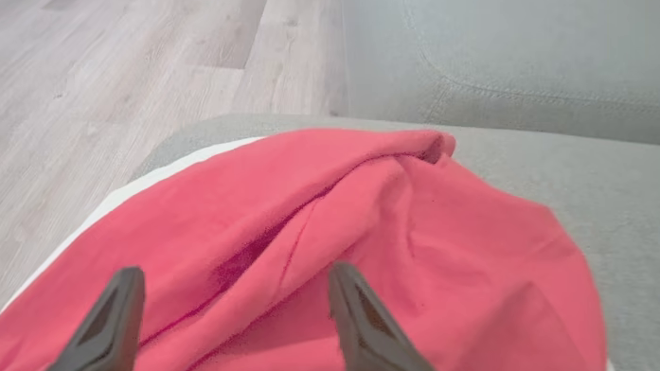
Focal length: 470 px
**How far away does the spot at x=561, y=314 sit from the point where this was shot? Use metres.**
0.20

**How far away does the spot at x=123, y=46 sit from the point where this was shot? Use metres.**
1.20

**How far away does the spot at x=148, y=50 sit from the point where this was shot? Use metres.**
1.20

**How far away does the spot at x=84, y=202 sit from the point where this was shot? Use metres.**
0.77

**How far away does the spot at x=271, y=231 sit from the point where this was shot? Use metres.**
0.18

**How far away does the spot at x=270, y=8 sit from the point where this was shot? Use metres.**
1.48

